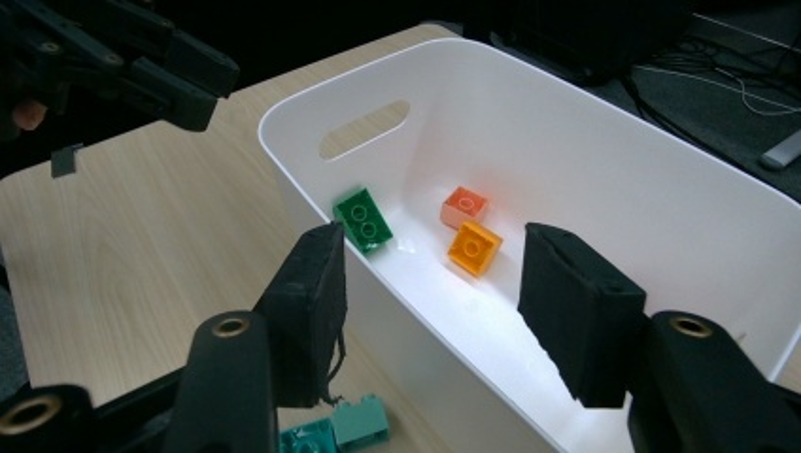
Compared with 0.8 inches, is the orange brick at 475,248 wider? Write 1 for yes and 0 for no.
1
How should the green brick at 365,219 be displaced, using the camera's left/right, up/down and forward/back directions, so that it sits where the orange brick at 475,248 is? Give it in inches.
3.5 inches to the right / 0.9 inches down / 0.4 inches back
